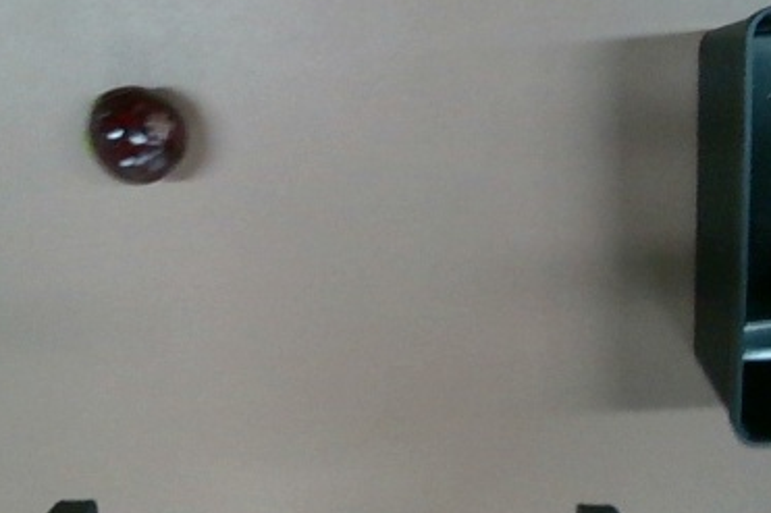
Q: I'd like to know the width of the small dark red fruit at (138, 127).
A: 5.8 centimetres.
